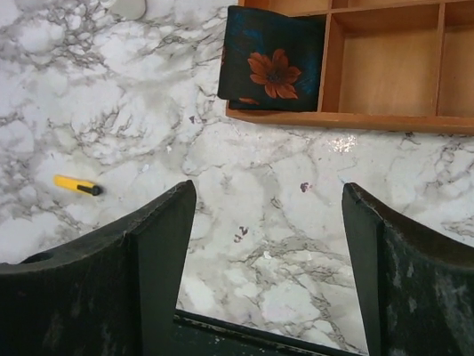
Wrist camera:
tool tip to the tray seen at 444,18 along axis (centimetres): 15.6
